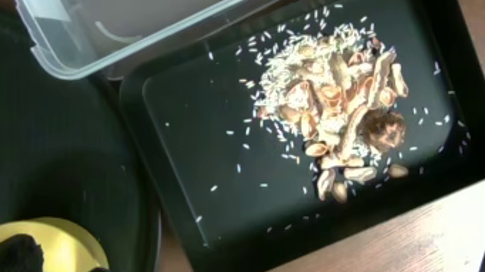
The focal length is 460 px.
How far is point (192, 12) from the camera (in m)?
0.383
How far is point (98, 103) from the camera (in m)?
0.385
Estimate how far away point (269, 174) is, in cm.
39.6
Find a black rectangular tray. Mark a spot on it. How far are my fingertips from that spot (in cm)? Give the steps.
Where the fingertips would meet: pixel (256, 262), depth ≈ 9.5 cm
Black rectangular tray: pixel (251, 217), depth ≈ 39.8 cm
Forward = object depth - fingertip depth = 39.8 - 9.5 = 30.3 cm
Right of the fingertips ≈ -0.6 cm
Down from the fingertips ≈ 7.2 cm
Total distance = sqrt(forward^2 + right^2 + down^2) = sqrt(30.3^2 + (-0.6)^2 + 7.2^2) = 31.1 cm
